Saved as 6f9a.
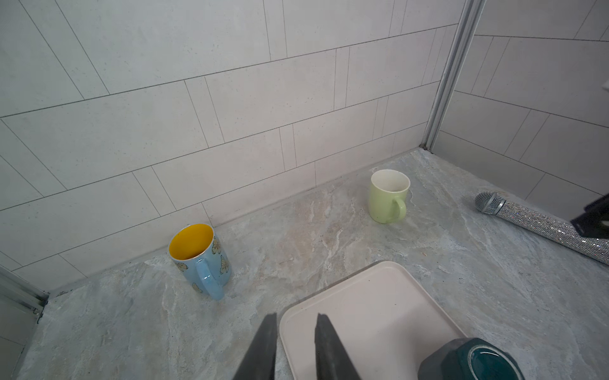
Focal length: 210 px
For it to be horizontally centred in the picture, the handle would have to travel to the right.
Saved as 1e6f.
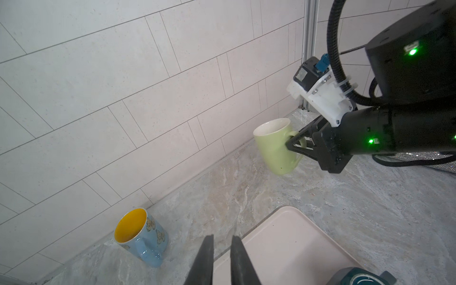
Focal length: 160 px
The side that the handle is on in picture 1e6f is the left.
